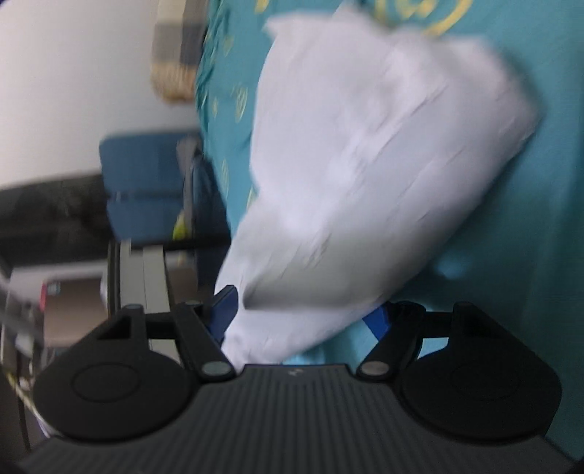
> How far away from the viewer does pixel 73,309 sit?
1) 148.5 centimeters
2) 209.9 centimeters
1
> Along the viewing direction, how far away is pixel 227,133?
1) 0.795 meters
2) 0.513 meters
2
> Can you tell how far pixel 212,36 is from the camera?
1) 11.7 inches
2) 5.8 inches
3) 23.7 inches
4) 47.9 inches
3
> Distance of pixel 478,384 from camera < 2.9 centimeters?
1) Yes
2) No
2
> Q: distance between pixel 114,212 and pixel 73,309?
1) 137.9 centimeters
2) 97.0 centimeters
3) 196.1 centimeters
2
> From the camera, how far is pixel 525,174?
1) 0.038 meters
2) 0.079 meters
2
